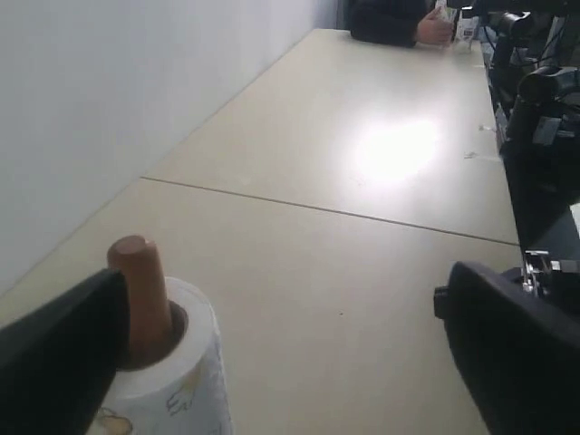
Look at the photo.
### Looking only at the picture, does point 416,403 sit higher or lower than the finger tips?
Point 416,403 is lower in the picture.

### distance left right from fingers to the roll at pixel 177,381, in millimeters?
55 mm left.

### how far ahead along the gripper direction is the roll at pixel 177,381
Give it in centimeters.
The roll at pixel 177,381: 7.1 cm.

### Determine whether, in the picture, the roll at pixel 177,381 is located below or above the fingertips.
The roll at pixel 177,381 appears below the fingertips in the picture.

